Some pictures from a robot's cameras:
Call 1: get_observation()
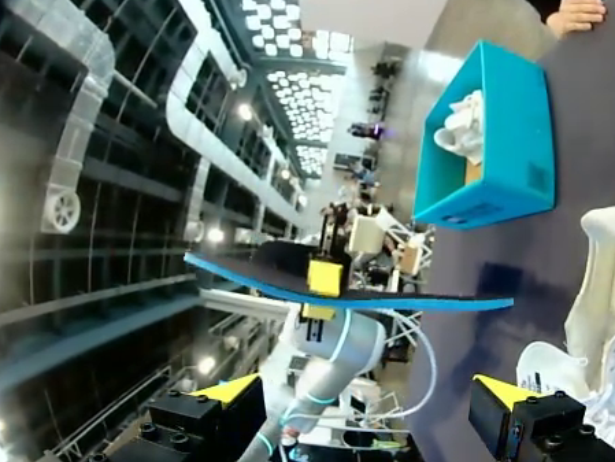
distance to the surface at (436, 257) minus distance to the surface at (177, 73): -3.39 metres
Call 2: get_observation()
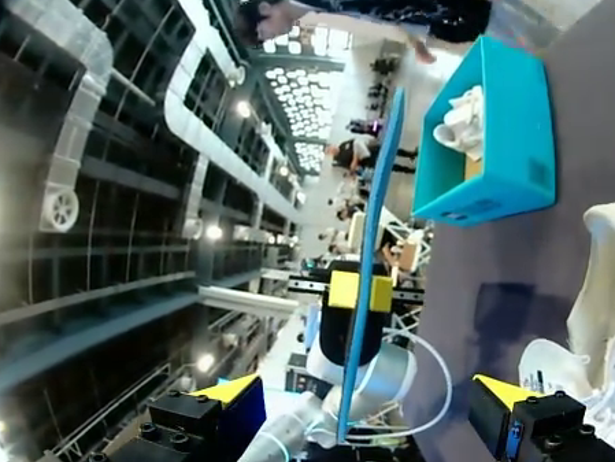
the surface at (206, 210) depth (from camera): 6.92 metres
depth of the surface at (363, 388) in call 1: 3.83 metres
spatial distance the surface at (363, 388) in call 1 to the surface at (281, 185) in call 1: 5.83 metres
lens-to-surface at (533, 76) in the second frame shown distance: 0.34 metres
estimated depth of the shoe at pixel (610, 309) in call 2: 0.16 metres
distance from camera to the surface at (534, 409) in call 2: 0.05 metres
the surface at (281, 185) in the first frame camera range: 8.10 metres
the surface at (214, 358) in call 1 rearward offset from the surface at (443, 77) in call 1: 3.32 metres
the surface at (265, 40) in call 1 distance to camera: 6.16 metres
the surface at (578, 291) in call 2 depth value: 0.24 metres
